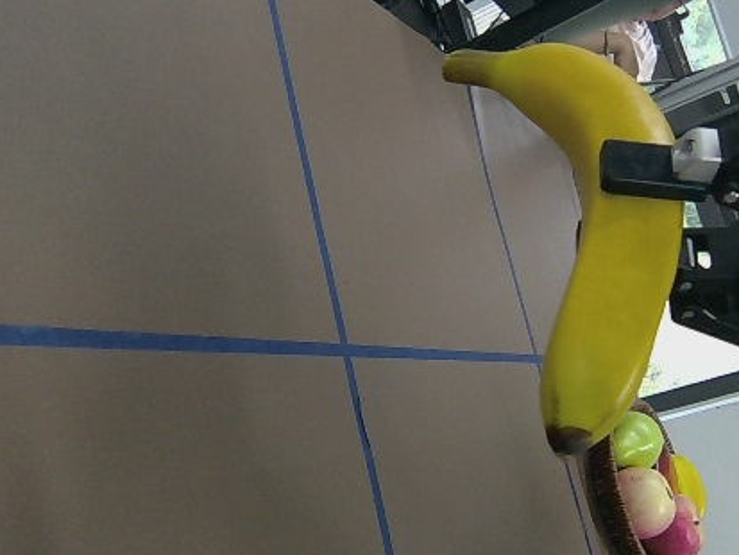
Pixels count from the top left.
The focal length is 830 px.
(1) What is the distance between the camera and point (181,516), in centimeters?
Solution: It's about 45.4 cm away.
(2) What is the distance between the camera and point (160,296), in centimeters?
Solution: It's about 49.3 cm away.
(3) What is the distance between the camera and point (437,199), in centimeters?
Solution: It's about 87.5 cm away.
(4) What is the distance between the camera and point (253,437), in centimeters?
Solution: It's about 52.1 cm away.
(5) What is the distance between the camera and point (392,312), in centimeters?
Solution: It's about 71.9 cm away.
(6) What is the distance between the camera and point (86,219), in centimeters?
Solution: It's about 46.7 cm away.
